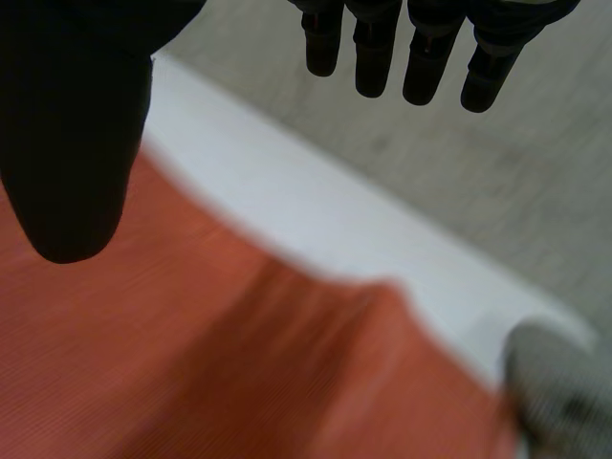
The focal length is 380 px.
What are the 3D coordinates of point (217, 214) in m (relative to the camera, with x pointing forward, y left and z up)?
(0.379, 0.086, 0.012)

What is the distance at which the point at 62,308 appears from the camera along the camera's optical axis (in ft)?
0.756

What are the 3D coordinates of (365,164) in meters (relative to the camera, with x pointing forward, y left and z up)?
(0.676, -0.113, 0.110)

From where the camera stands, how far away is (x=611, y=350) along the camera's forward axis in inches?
23.83

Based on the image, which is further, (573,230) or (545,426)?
(573,230)

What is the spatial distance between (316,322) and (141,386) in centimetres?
14.7

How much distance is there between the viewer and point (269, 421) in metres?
0.233

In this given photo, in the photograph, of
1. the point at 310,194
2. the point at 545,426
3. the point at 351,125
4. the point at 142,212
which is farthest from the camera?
the point at 351,125

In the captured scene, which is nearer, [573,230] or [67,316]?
[67,316]

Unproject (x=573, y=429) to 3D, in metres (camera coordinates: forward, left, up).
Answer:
(0.258, -0.187, -0.141)

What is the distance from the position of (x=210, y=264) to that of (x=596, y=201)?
567 mm

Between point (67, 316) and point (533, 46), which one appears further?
point (533, 46)

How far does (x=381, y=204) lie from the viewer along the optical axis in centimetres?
63.0

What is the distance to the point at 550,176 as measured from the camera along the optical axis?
0.565 m

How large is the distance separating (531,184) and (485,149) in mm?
87

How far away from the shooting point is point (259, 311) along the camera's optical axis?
30.0 centimetres

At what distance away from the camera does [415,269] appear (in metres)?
0.485

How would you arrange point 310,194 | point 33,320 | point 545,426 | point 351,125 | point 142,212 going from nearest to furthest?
point 33,320 < point 545,426 < point 142,212 < point 310,194 < point 351,125

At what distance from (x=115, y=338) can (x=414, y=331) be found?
265 mm

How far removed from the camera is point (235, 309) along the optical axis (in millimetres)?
291

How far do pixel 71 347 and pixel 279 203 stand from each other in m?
0.283

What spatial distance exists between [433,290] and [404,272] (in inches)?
1.64

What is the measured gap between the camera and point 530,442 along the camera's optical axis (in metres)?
0.297
